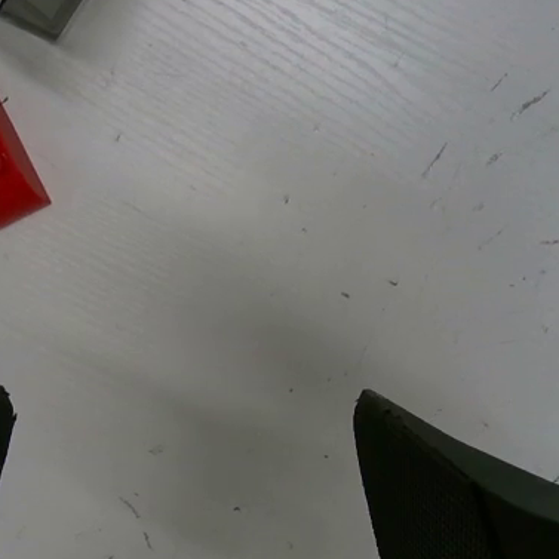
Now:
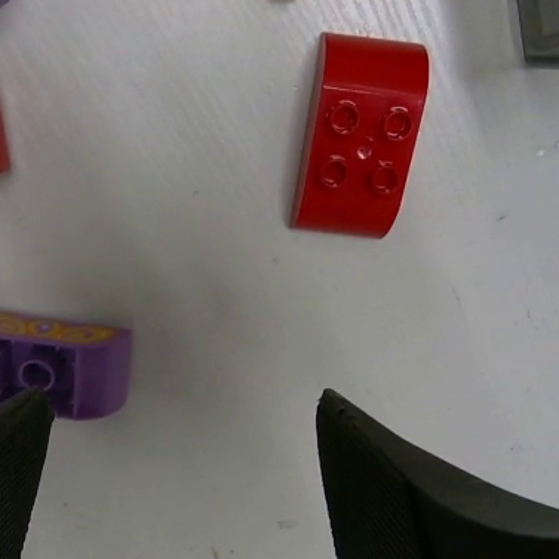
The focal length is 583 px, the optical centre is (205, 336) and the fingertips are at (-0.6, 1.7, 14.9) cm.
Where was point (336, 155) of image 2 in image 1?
out of view
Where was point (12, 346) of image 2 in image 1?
out of view
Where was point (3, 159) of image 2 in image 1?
out of view
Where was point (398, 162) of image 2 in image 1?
out of view
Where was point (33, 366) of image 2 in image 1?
out of view
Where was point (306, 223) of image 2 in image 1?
out of view
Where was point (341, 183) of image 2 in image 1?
out of view
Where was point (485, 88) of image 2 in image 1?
[39, 70]
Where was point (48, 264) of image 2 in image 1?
out of view
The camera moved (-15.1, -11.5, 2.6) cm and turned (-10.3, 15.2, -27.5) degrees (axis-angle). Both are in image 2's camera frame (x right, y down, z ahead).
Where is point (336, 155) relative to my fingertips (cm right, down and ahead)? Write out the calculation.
Same point in image 1: out of view, so can't triangulate
Depth by eye ≈ 17.7 cm
Right of the camera = (x - centre x) × depth / focal length = (336 - 205) × 17.7 / 583 = 4.0 cm
Down from the camera = (y - centre y) × depth / focal length = (155 - 336) × 17.7 / 583 = -5.5 cm
From the fingertips = (right, down, depth) - fingertips = (4.0, -5.5, 17.7) - (-0.6, 1.7, 14.9) = (4.6, -7.2, 2.8) cm
Between the fingers? no
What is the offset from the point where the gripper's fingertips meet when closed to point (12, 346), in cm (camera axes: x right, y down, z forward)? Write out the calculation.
Same point in image 1: out of view, so can't triangulate
Depth by eye ≈ 20.8 cm
Right of the camera = (x - centre x) × depth / focal length = (12 - 205) × 20.8 / 583 = -6.9 cm
Down from the camera = (y - centre y) × depth / focal length = (346 - 336) × 20.8 / 583 = 0.4 cm
From the fingertips = (right, down, depth) - fingertips = (-6.9, 0.4, 20.8) - (-0.6, 1.7, 14.9) = (-6.3, -1.3, 5.9) cm
Between the fingers? no
